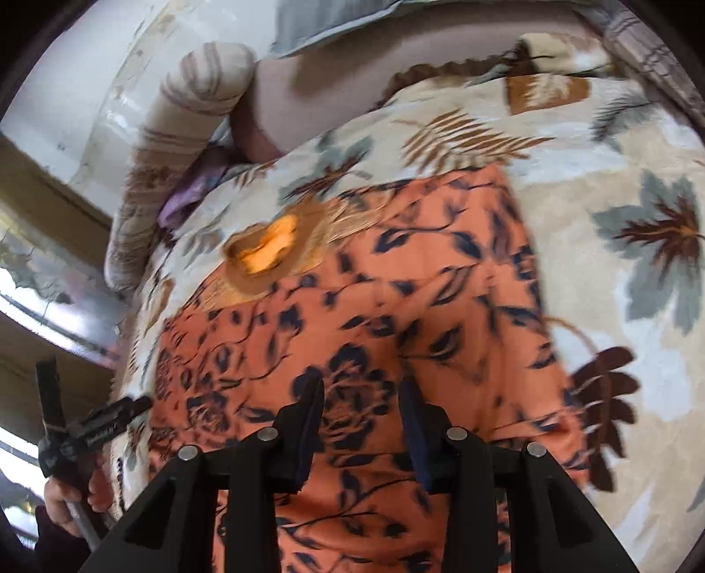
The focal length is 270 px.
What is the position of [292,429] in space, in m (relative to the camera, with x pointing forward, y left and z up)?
(0.081, 0.021, -0.039)

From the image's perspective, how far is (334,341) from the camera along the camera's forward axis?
0.173 meters

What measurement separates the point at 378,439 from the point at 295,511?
7.4 centimetres

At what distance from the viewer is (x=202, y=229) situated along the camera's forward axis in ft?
1.474

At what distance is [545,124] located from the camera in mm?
177

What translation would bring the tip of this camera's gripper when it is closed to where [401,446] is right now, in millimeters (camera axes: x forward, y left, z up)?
(3, -22, -37)

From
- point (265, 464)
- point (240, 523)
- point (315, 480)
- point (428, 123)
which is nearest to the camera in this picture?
point (240, 523)

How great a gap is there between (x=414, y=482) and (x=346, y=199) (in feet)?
0.735

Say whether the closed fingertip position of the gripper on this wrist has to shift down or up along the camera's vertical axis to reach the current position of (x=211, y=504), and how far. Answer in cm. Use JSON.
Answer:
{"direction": "down", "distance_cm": 1.9}

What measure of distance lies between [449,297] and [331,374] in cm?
8.7

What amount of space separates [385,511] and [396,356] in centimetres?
9.2

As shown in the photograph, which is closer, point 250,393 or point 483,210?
point 483,210

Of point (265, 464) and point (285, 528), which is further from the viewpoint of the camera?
point (285, 528)

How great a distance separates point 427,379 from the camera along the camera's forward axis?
141 mm

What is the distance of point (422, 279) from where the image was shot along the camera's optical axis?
6.67 inches

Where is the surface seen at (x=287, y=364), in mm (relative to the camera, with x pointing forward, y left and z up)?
(187, 50, -39)

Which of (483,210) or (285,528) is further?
(483,210)

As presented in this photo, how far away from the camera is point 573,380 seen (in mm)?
111

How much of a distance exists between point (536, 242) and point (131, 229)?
27.03 inches

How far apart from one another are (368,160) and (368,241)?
148 millimetres

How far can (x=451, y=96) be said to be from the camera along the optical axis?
0.253 m

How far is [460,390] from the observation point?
0.423ft

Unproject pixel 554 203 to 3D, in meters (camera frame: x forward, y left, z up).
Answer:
(0.150, -0.146, 0.079)

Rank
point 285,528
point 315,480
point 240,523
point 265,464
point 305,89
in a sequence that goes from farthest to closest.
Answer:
point 305,89 > point 315,480 > point 285,528 > point 265,464 > point 240,523

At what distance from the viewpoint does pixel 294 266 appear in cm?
24.5

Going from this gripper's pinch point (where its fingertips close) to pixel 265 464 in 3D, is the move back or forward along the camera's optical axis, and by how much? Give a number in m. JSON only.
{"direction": "back", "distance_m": 0.065}

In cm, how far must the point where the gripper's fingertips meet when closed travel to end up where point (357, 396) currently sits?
3.1
